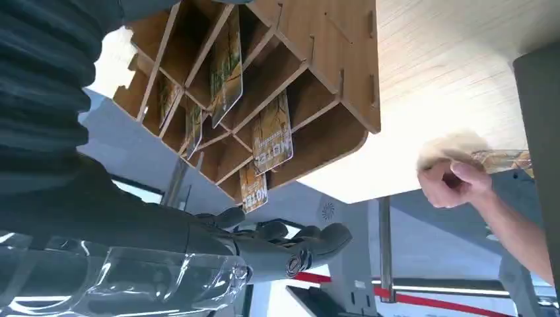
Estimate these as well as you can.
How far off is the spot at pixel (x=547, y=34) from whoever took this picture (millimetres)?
About 231 millimetres.
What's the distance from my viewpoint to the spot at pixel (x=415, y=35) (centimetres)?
About 24.8 centimetres.
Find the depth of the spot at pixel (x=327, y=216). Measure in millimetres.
About 1503 millimetres.
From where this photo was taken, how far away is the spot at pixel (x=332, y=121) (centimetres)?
About 20.0 centimetres.
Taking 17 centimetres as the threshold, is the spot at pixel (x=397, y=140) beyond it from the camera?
Yes.
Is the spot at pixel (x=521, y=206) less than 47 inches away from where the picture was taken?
No.
